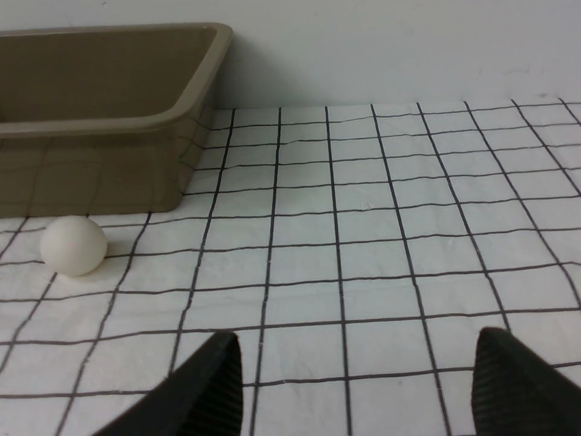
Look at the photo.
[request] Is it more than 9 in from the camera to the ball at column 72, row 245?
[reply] yes
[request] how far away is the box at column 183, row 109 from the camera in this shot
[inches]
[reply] 14.7 in
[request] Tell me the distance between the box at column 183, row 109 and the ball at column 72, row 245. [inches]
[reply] 4.4 in
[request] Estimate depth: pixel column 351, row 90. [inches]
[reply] 22.4 in
